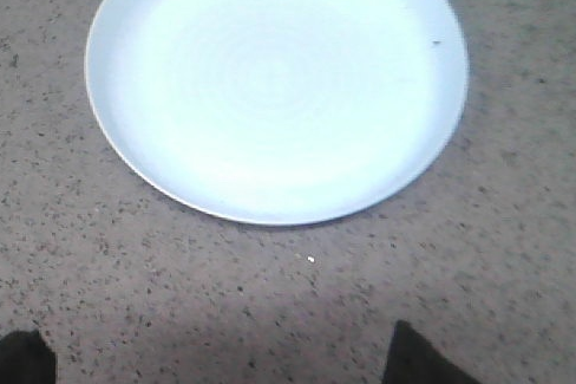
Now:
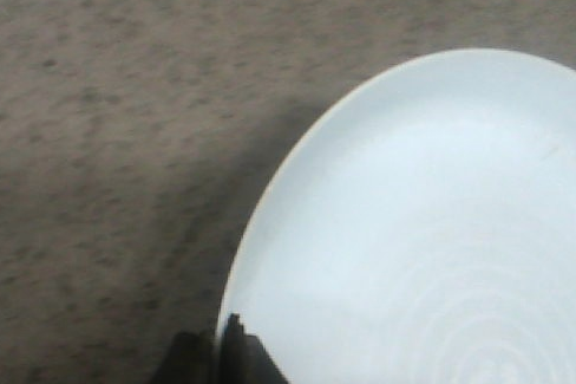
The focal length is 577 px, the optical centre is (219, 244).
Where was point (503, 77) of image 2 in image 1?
out of view
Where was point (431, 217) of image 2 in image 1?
out of view
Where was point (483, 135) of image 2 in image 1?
out of view
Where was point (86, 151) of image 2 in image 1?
out of view
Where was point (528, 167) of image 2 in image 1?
out of view
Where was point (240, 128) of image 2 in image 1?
out of view
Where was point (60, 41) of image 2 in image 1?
out of view
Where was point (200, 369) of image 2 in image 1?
on the gripper
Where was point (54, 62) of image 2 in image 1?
out of view
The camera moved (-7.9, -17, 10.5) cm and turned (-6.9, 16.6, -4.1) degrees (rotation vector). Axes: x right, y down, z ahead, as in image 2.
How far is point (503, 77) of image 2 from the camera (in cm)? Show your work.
Same point in image 1: out of view, so can't triangulate
Depth ≈ 17.6 cm
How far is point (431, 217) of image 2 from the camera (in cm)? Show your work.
Same point in image 1: out of view, so can't triangulate
Depth ≈ 17.8 cm
